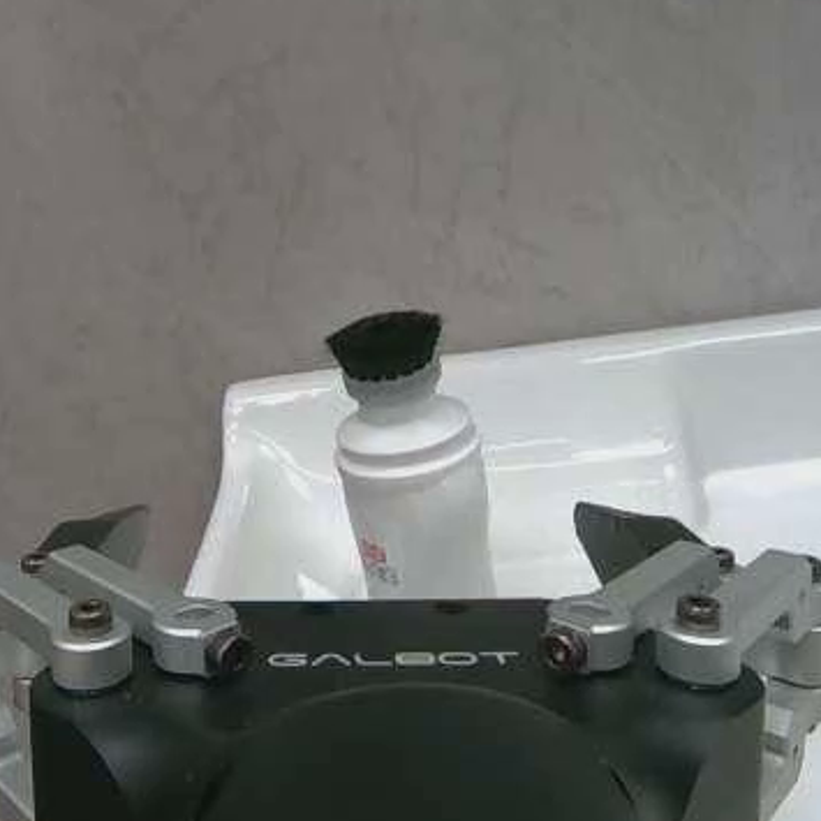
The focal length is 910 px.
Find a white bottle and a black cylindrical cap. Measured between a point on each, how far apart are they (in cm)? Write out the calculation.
White bottle: pixel (412, 472), depth ≈ 23.3 cm
Black cylindrical cap: pixel (387, 345), depth ≈ 23.5 cm
Offset across the image ≈ 3.3 cm
Depth offset = 23.5 − 23.3 = 0.2 cm
Total distance = √(offset across the image² + depth offset²) = √(3.3² + 0.2²) = 3.3 cm
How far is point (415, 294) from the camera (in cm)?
45.0
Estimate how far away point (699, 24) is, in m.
0.410
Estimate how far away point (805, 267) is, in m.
0.437
